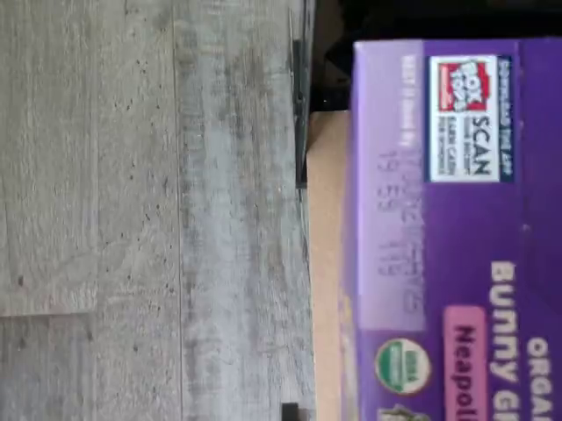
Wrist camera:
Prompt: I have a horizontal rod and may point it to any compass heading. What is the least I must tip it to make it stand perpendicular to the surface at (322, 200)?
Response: About 82°.

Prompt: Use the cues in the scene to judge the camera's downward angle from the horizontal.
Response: About 81°.

